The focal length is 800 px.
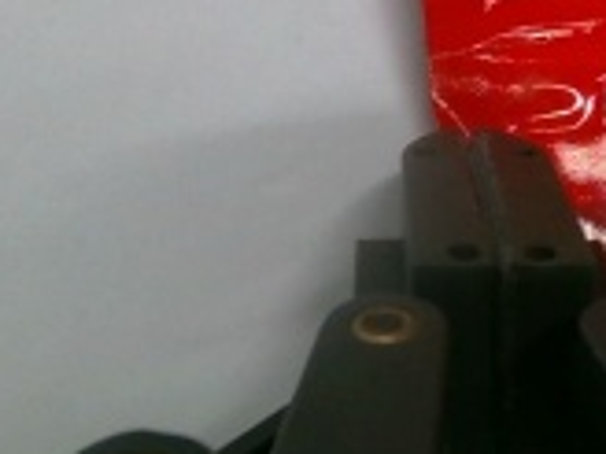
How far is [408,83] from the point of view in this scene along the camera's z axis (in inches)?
3.91

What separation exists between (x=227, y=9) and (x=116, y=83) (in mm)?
18

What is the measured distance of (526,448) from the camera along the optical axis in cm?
7.7

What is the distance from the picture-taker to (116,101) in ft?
0.342

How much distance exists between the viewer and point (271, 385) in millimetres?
108

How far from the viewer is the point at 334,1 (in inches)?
4.46

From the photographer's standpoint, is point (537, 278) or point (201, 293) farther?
point (201, 293)

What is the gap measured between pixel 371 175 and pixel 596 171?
32mm

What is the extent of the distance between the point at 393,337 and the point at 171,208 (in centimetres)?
4.5

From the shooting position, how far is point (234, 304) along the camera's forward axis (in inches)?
4.21

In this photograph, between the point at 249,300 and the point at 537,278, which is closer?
the point at 537,278

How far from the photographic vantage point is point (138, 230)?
4.11 inches

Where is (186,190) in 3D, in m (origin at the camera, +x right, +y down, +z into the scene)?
(-0.015, -0.005, 0.106)

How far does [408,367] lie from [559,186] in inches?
1.26

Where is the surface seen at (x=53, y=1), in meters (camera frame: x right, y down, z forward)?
(-0.031, -0.029, 0.103)

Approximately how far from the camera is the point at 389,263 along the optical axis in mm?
91

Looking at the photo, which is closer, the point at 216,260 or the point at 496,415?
the point at 496,415

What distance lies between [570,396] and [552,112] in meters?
0.046

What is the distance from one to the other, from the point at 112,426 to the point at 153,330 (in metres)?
0.012

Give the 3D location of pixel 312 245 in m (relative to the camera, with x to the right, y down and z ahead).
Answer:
(0.002, 0.002, 0.110)

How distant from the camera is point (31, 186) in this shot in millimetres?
102
